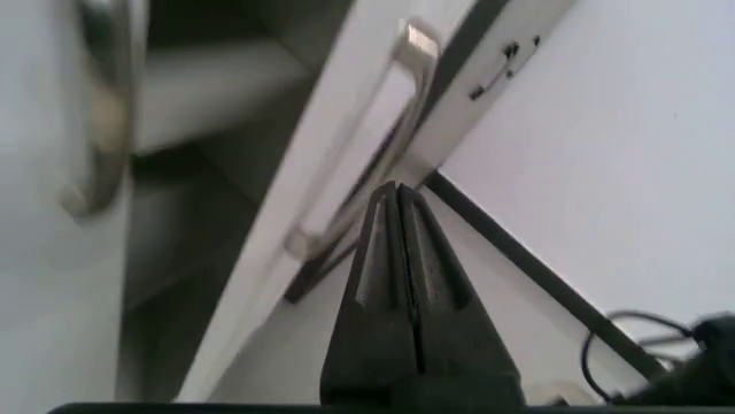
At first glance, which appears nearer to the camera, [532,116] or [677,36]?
[677,36]

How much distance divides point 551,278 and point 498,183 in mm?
323

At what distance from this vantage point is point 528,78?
35.09 inches

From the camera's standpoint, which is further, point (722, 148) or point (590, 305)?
point (590, 305)

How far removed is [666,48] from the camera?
74.9cm

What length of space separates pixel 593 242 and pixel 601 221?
0.065m

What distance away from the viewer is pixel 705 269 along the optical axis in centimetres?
87.9

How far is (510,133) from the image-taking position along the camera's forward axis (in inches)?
38.06

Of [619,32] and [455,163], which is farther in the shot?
[455,163]

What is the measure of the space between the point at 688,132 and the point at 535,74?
342mm

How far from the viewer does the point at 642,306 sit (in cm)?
98.0

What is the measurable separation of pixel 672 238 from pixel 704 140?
0.786ft

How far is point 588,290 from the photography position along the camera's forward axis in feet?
3.407

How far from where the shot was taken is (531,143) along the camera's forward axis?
952 mm

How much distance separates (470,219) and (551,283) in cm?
29.7

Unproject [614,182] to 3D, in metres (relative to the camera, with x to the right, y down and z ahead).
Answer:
(0.607, -0.066, 0.896)

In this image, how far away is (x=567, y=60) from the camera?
83.9cm

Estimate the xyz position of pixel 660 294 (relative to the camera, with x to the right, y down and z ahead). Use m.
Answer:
(0.766, 0.221, 0.950)

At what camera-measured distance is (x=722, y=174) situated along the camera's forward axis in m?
0.789

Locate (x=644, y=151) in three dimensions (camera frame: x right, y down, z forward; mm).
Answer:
(639, -132, 839)
